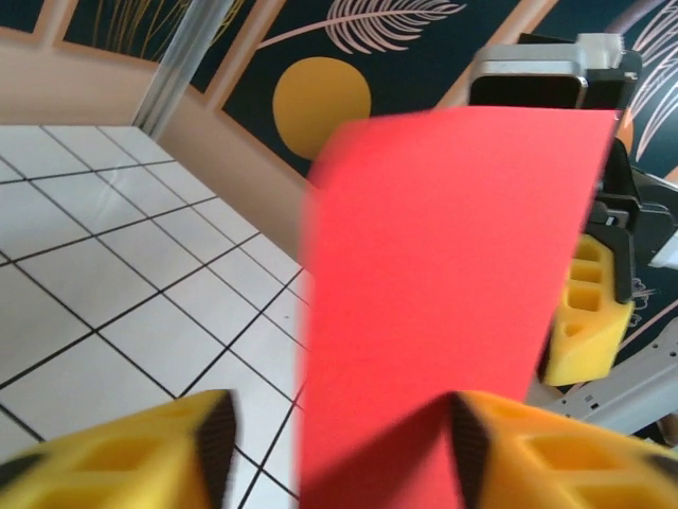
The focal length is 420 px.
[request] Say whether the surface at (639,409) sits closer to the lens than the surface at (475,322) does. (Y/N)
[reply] N
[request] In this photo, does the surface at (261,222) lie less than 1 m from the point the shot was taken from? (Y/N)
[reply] Y
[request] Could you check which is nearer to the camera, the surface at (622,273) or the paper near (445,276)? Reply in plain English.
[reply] The paper near (445,276), I think.
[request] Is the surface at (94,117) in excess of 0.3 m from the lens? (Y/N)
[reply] Y
